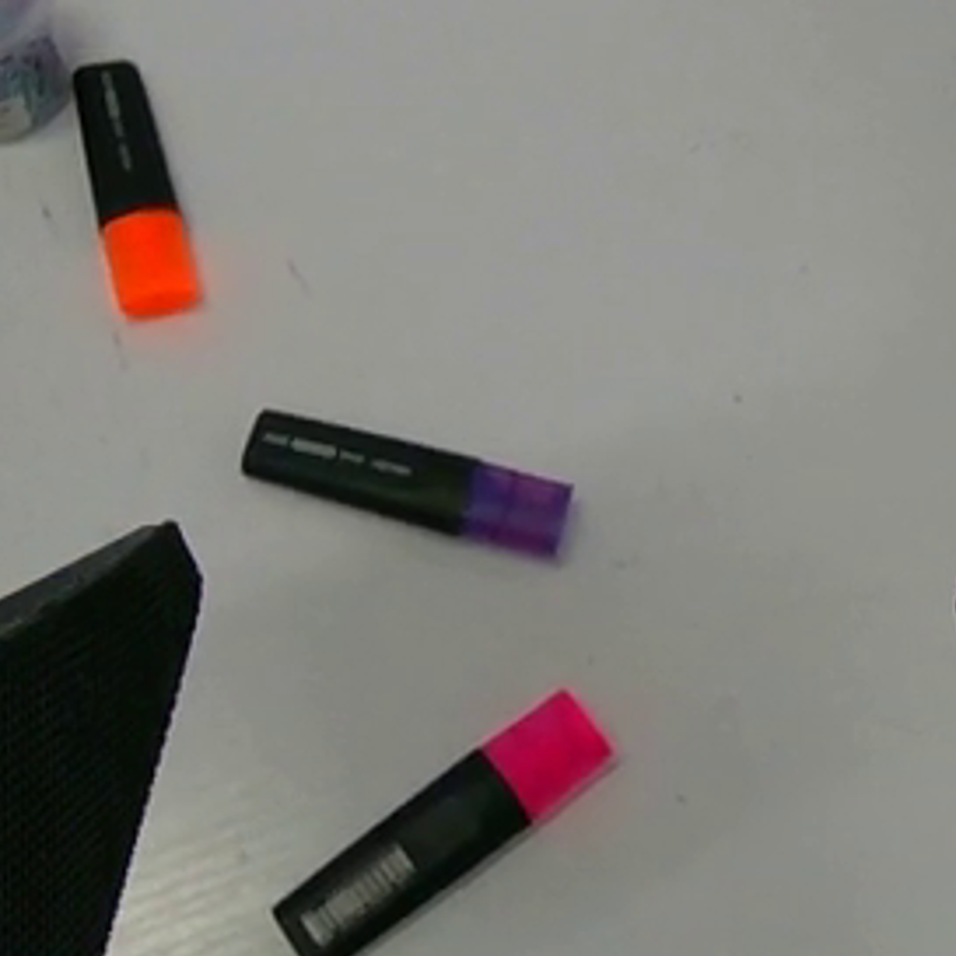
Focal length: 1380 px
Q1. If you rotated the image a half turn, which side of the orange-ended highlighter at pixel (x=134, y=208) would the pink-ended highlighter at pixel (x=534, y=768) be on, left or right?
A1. left

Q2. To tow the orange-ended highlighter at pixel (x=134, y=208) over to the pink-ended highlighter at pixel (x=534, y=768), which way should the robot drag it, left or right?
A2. right

